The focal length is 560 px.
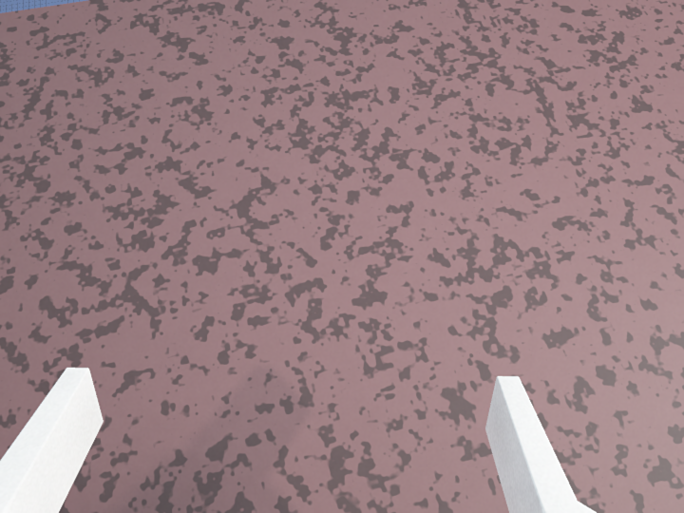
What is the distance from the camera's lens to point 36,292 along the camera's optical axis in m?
0.227

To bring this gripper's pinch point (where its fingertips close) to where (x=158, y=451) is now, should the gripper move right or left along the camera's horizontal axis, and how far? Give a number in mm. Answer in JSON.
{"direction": "left", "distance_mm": 54}

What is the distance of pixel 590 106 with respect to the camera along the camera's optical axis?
0.273 m

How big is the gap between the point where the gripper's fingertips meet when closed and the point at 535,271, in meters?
0.134

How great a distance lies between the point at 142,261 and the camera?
0.767 feet

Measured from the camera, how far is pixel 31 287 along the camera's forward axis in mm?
228

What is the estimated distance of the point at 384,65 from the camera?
0.929 ft

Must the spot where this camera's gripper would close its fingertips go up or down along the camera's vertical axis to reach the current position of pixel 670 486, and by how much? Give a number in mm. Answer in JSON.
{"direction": "down", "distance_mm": 45}

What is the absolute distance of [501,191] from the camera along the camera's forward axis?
0.823 ft

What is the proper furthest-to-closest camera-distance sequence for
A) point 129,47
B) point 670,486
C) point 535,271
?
1. point 129,47
2. point 535,271
3. point 670,486

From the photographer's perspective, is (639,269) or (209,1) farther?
(209,1)

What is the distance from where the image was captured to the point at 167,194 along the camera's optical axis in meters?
0.248

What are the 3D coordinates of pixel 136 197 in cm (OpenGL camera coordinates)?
(-9.1, 2.6, -24.8)

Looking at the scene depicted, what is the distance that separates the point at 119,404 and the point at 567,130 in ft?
0.756

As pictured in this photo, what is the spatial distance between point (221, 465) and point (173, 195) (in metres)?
0.118

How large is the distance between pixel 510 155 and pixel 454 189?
1.33 inches

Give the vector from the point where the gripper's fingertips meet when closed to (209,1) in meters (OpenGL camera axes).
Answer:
(-0.060, 0.175, -0.159)

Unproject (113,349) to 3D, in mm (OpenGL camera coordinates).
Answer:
(-89, -36, -217)

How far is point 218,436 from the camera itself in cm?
20.3

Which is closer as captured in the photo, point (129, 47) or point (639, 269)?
point (639, 269)

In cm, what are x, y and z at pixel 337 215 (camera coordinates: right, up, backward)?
(-0.2, 1.8, -24.5)

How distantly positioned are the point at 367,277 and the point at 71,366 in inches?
4.74

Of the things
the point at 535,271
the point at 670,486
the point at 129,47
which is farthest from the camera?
the point at 129,47

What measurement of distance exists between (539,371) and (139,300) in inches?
6.34

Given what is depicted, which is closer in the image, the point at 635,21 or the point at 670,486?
the point at 670,486

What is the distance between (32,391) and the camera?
21.0 centimetres

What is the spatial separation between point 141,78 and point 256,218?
10.1 centimetres
